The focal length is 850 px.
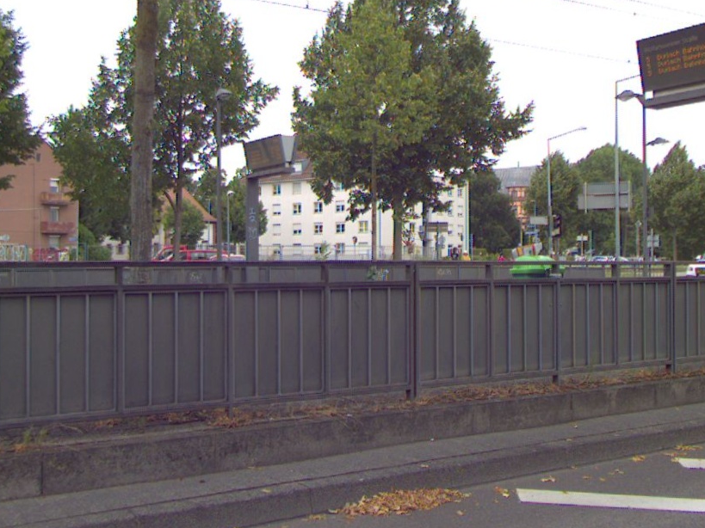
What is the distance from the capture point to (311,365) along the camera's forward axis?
5.55 m

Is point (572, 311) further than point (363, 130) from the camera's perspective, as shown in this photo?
No

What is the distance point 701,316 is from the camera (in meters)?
7.90

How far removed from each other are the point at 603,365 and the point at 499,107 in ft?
103

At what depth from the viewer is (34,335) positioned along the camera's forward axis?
4548mm

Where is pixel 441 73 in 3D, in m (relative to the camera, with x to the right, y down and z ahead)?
(3.36, -7.05, 32.66)

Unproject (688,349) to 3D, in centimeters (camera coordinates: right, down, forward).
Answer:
(297, 73, 779)

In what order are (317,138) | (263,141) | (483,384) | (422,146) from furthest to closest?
(422,146) > (317,138) > (263,141) > (483,384)

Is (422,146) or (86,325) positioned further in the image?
(422,146)

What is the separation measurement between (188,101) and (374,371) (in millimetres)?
24601

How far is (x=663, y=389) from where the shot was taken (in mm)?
7289

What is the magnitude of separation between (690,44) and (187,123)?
869 inches

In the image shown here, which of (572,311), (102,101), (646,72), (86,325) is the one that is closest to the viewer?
(86,325)

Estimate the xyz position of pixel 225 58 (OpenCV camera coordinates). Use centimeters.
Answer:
(-462, -715, 3023)

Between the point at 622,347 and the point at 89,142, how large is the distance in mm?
22991

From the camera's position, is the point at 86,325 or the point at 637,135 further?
the point at 637,135

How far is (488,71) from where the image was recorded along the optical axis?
125 ft

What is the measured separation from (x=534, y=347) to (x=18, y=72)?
22.8 metres

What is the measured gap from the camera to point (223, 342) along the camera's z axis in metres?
5.16

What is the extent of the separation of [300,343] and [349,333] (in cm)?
38

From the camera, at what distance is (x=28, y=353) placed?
4.50m

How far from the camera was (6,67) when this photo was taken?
80.5ft

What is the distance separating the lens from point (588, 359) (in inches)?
277
